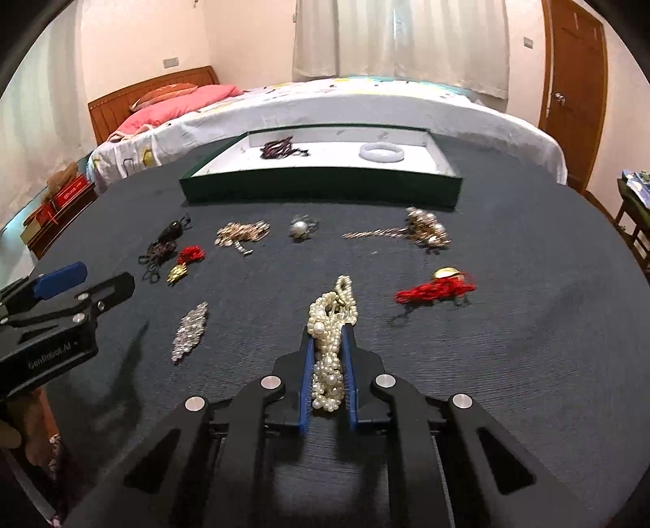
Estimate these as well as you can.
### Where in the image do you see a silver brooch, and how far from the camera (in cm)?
x=190, y=331, 13.9 centimetres

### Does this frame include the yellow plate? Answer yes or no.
No.

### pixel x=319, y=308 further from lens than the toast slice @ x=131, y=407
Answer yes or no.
I don't see a toast slice.

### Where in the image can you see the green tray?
x=320, y=191

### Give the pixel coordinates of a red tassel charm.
x=436, y=288

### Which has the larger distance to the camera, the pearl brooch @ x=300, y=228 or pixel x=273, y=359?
The pearl brooch @ x=300, y=228.

